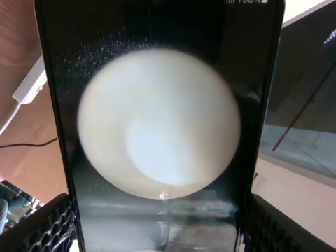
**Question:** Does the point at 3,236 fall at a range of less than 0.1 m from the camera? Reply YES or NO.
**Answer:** YES

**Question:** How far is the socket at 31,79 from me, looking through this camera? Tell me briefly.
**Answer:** About 0.487 m from the camera.

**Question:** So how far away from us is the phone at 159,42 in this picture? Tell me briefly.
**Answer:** The depth is 0.070 m.

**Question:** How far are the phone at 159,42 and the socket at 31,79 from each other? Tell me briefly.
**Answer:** It's about 0.518 m.

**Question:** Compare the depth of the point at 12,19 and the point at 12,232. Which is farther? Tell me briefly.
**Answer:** I think the point at 12,19.

